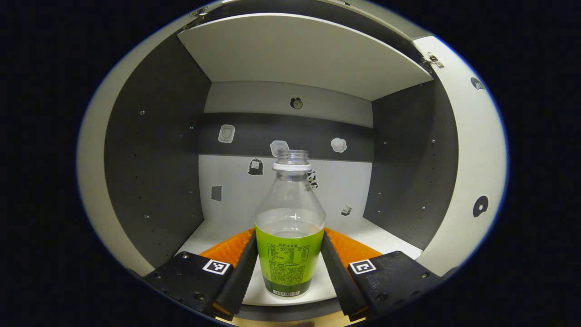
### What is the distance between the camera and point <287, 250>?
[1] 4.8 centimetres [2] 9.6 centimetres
2

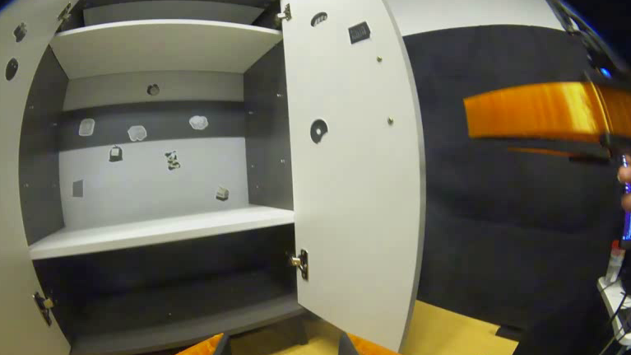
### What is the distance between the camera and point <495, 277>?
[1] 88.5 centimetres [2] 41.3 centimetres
1

